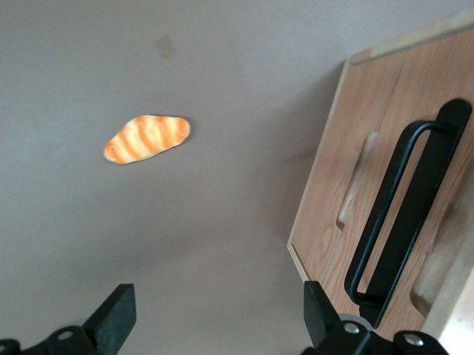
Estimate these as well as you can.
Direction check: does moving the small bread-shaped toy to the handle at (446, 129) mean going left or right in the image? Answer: right
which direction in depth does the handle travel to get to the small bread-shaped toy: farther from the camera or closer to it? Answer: farther
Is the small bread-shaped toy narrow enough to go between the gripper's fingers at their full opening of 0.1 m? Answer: yep
